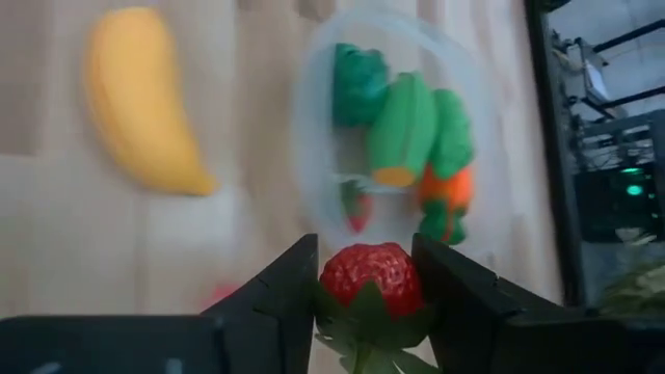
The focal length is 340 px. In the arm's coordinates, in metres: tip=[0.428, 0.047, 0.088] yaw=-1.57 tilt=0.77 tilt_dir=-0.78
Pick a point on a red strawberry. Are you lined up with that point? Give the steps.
Red strawberry: at (370, 275)
Where the gripper would land, going straight down: (367, 246)
Offset right in the picture ≈ -0.012 m
Offset up in the picture ≈ -0.007 m
Picture right, in the arm's axes = (cos(yaw), sin(yaw)) = (cos(-1.57), sin(-1.57)) = (0.001, -1.000)
Picture up, in the arm's axes = (-sin(yaw), cos(yaw)) = (1.000, 0.001)
Move = offset right * picture right + offset up * picture up = -0.012 * (0.001, -1.000) + (-0.007) * (1.000, 0.001) = (-0.007, 0.012) m
New position = tip + move = (0.428, 0.047) + (-0.007, 0.012) = (0.421, 0.059) m
Length of the move = sqrt((-0.007)^2 + 0.012^2) = 0.014 m
Lined up (within 0.02 m)? 0.014 < 0.02, so yes
